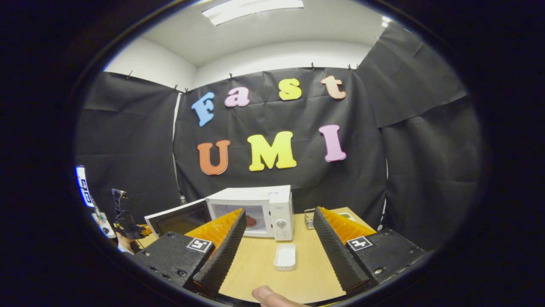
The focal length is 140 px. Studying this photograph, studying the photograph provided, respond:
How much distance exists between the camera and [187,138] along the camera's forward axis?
0.993 m

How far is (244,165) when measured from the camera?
1.021 metres

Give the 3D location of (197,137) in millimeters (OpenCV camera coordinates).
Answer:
(-656, -181, 1008)

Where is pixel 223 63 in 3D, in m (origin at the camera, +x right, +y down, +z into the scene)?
(-0.696, -1.417, 1.328)

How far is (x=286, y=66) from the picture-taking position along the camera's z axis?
1.145 metres

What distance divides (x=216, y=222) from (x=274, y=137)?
3.100ft

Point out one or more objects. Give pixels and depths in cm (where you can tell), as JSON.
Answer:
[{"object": "white microwave oven", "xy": [272, 202], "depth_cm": 52.7}, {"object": "small white dish", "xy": [285, 257], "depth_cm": 36.7}, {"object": "reddish food", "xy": [251, 221]}]

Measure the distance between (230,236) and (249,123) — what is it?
104.3 cm

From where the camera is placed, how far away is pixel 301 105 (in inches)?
39.44

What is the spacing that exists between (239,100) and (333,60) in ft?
3.726

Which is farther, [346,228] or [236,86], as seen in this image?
[236,86]

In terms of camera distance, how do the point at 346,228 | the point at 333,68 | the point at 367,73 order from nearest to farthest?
the point at 346,228, the point at 367,73, the point at 333,68

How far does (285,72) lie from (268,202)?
4.063 feet

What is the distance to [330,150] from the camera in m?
0.943

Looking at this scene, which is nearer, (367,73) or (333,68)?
(367,73)

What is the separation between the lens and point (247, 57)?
1241 mm

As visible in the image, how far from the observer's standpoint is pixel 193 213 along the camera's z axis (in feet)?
1.597

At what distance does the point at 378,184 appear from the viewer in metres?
0.843
